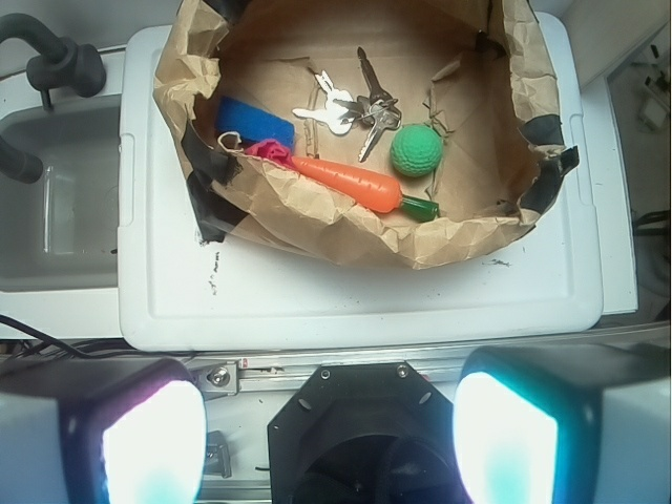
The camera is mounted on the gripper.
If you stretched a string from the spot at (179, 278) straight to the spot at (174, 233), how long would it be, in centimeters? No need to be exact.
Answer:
4 centimeters
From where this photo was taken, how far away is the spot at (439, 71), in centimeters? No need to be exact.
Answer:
29 centimeters
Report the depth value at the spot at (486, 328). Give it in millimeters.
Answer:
283 millimeters
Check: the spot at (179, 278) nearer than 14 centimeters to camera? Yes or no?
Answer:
No
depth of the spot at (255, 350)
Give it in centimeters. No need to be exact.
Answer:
29 centimeters
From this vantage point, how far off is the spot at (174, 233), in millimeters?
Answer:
298 millimeters
